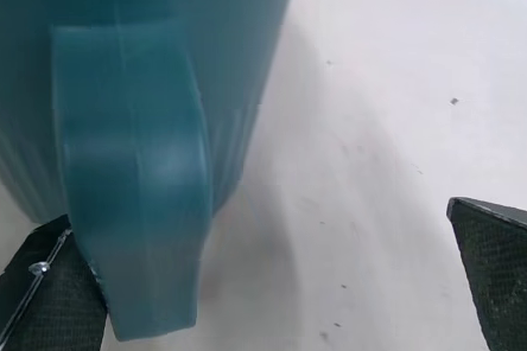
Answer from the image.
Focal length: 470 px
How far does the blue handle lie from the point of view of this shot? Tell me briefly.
Looks like 5.8 cm.
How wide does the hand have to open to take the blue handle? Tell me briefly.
Close to 1.9 cm.
